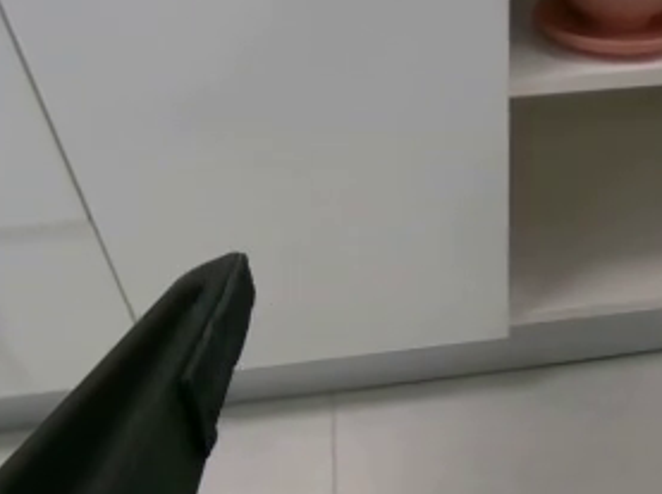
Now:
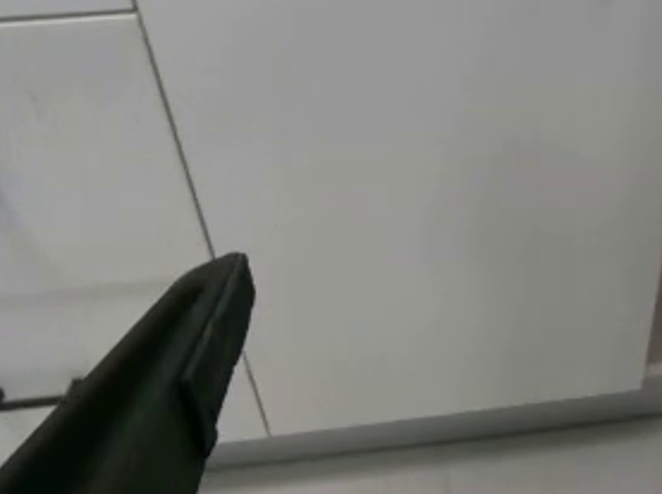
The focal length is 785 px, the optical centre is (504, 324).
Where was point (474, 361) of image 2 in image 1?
[341, 307]
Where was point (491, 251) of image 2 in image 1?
[341, 200]
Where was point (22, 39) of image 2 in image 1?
out of view
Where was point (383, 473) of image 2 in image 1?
[272, 418]
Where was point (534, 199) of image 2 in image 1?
[375, 151]
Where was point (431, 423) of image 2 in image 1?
[316, 371]
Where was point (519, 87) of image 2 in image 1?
[345, 45]
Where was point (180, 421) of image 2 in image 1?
on the gripper
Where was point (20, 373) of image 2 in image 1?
out of view
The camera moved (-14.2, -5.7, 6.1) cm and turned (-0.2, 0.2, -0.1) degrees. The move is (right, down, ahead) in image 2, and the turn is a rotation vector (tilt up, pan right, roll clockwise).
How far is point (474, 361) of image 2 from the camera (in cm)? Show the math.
In image 1: (341, 307)
Lens distortion: small
With the camera's turn undone = (341, 307) rotated by (0.2, -0.2, 0.1) degrees = (338, 304)
Shift in x = 338 − 474 = -136 px
Pixels from centre = 338 − 504 = -166 px
Depth = (focal length × move right − pixels from centre × move ahead) / shift = (785 × (-14.2) − (-166) × 6.1) / (-136) = (-11147 − (-1012.6)) / (-136) = -10134.4 / (-136) = 74.5 cm
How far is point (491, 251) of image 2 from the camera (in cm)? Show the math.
In image 1: (341, 200)
Lens distortion: small
With the camera's turn undone = (341, 200) rotated by (0.2, -0.2, 0.1) degrees = (338, 197)
Shift in x = 338 − 491 = -153 px
Pixels from centre = 338 − 504 = -166 px
Depth = (focal length × move right − pixels from centre × move ahead) / shift = (785 × (-14.2) − (-166) × 6.1) / (-153) = (-11147 − (-1012.6)) / (-153) = -10134.4 / (-153) = 66.2 cm
